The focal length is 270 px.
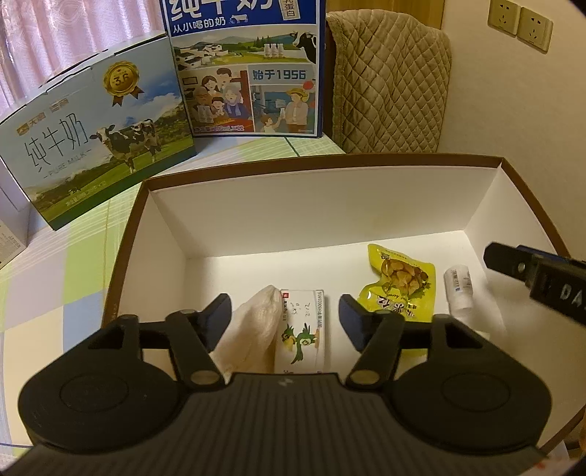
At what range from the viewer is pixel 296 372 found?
190mm

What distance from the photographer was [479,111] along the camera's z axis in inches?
21.04

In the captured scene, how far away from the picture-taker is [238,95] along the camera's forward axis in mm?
371

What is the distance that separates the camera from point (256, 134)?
1.397 feet

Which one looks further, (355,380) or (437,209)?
(437,209)

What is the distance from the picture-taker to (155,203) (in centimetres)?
21.4

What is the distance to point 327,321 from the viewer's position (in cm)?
24.2

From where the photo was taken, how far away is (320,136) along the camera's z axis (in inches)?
16.48

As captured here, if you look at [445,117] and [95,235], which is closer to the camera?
[95,235]

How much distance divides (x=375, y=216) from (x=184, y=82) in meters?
0.34

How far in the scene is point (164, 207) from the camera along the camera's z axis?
0.22m

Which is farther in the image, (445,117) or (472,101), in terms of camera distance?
(445,117)

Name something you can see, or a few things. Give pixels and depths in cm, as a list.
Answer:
- ointment carton (302, 329): 21.2 cm
- white box (175, 234): 25.0 cm
- white cloth (256, 329): 18.5 cm
- yellow snack packet (399, 281): 24.3 cm
- small white bottle (459, 289): 22.4 cm

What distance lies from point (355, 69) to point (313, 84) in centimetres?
18.3

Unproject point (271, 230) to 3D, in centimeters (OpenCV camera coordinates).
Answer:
(-1.3, -0.3, 26.0)

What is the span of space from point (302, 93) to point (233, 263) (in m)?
0.26

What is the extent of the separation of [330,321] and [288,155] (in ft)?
0.83

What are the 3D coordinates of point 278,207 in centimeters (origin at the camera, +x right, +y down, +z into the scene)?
(-0.6, -2.2, 23.7)
